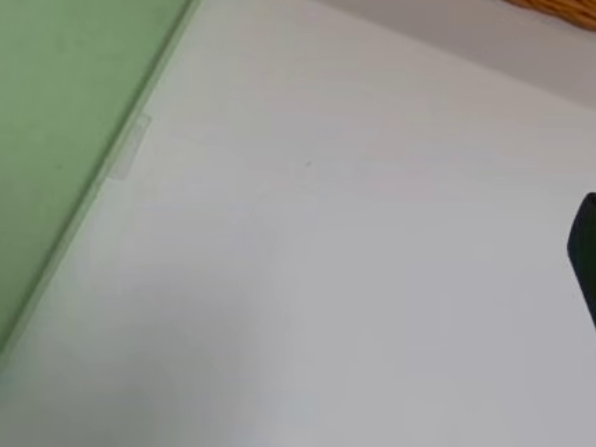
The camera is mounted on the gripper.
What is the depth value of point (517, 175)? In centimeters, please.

37.4 centimeters

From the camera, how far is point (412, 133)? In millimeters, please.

370 millimeters

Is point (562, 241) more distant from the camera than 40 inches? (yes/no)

no

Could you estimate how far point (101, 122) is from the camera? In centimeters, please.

33.4 centimeters

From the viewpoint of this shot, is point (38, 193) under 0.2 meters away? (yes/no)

no

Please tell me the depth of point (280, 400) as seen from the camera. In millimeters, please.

307 millimeters

